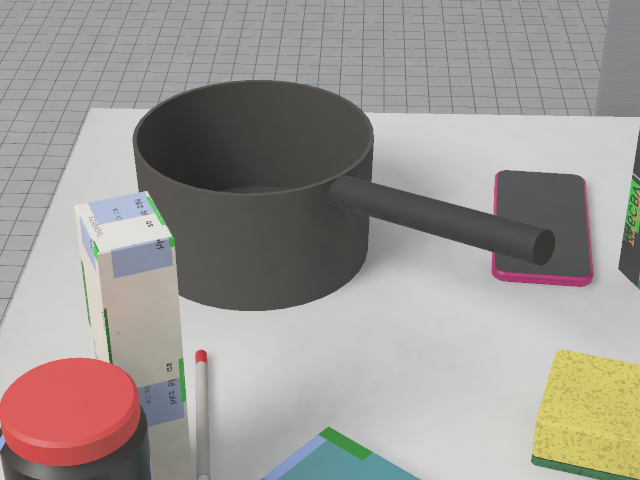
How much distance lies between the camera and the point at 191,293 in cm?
89.6

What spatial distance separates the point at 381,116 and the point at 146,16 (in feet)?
8.457

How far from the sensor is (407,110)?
3121 millimetres

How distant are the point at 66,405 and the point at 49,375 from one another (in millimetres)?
25

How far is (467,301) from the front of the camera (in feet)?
2.950

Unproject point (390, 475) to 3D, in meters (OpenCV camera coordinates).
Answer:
(0.039, 0.131, 0.714)

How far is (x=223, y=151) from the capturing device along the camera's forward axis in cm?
100.0

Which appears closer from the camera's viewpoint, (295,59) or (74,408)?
(74,408)

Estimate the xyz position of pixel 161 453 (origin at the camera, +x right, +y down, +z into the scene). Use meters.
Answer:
(-0.086, 0.116, 0.698)

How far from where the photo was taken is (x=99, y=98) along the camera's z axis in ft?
10.423

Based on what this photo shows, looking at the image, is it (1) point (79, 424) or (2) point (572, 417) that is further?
(2) point (572, 417)

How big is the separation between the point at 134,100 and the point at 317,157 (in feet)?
7.345

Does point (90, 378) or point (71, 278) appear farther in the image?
point (71, 278)

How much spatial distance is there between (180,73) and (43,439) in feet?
9.083

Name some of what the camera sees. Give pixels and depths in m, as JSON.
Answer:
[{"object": "jar", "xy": [74, 424], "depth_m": 0.592}, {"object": "box", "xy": [139, 316], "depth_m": 0.645}]

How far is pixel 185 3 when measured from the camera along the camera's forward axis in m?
3.675

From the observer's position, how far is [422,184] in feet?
3.388

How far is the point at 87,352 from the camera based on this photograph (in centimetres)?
85.2
